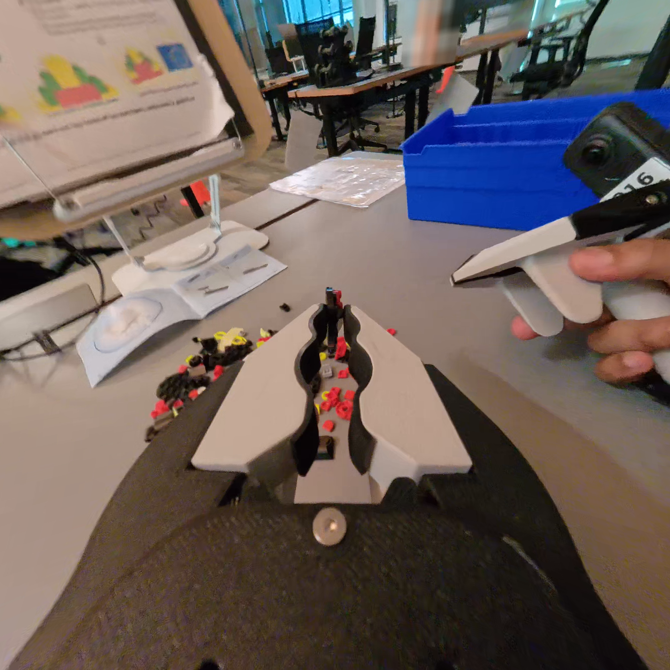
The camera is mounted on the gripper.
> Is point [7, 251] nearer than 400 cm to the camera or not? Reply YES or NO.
YES.
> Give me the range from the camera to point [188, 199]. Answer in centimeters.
About 177.4 cm.
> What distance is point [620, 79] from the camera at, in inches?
About 131.1 in.
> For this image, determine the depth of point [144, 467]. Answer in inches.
About 2.5 in.
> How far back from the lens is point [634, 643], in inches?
About 5.0 in.
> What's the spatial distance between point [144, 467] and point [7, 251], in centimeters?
About 302.2 cm.
